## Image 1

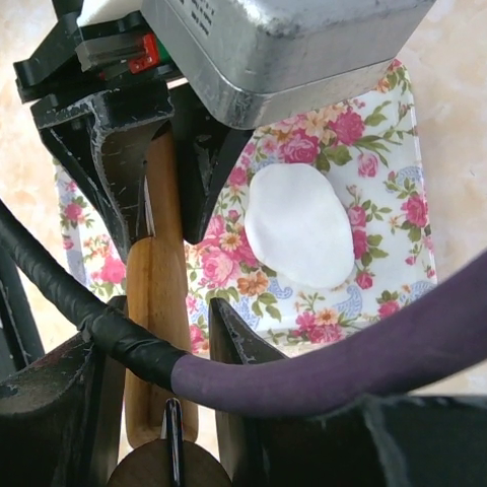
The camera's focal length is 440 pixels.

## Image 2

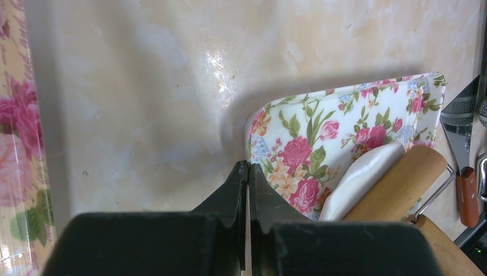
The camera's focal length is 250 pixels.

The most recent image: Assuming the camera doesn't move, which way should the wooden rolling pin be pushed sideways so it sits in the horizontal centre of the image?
Left
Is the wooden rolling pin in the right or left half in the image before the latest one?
Left
